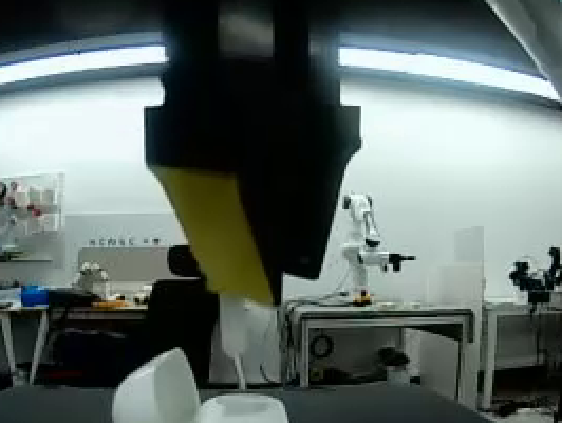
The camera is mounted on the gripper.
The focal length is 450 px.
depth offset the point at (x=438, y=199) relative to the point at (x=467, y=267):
0.49 m
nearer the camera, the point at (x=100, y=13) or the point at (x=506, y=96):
the point at (x=100, y=13)
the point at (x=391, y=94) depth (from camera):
3.46 m
